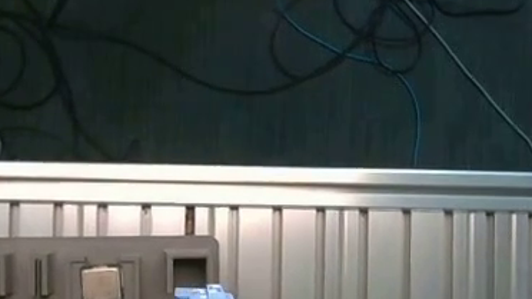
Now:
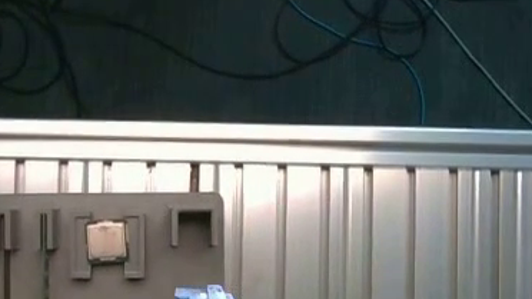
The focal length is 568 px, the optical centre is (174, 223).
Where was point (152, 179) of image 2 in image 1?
[147, 222]
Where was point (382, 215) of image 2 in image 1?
[377, 257]
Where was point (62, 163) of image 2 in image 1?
[56, 206]
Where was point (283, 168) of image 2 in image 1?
[279, 210]
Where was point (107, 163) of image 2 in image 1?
[102, 206]
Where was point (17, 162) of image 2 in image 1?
[12, 205]
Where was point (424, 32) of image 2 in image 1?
[419, 47]
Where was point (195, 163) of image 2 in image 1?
[190, 206]
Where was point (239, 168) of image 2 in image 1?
[234, 210]
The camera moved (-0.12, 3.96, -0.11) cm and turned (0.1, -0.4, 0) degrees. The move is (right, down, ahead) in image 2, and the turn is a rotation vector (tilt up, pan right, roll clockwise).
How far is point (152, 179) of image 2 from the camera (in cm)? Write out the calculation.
In image 1: (147, 222)
Lens distortion: small
Corrected for the turn = (147, 222) rotated by (-0.1, 0.4, 0) degrees = (151, 223)
Parallax in y = 223 - 179 = 44 px
Pixels from centre = 223 - 223 = 0 px
Depth = (focal length * move down - pixels from centre * move ahead) / parallax = (568 * 3.96 - 0 * (-0.11)) / 44 = (2249.28 - 0) / 44 = 2249.28 / 44 = 51.1 cm
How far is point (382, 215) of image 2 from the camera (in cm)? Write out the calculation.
In image 1: (377, 257)
Lens distortion: small
Corrected for the turn = (377, 257) rotated by (-0.1, 0.4, 0) degrees = (382, 258)
Parallax in y = 258 - 215 = 43 px
Pixels from centre = 258 - 223 = 35 px
Depth = (focal length * move down - pixels from centre * move ahead) / parallax = (568 * 3.96 - 35 * (-0.11)) / 43 = (2249.28 - (-3.85)) / 43 = 2253.13 / 43 = 52.4 cm
